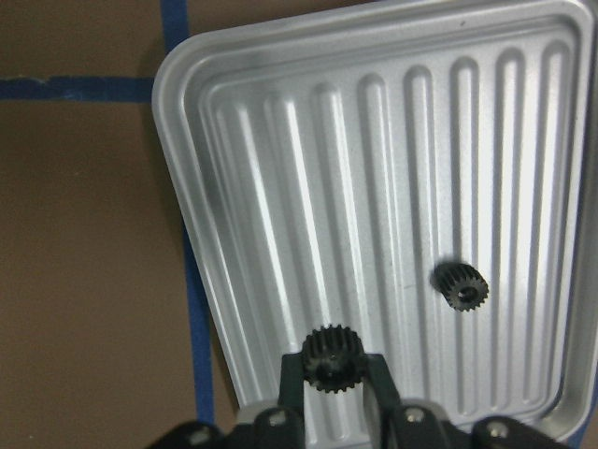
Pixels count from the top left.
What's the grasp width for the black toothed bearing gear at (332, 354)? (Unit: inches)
0.8 inches.

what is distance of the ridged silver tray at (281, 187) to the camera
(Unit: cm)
19.8 centimeters.

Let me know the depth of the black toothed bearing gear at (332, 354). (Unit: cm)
14.4 centimeters.

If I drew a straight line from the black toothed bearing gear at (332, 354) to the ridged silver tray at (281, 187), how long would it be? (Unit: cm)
8.2 centimeters.

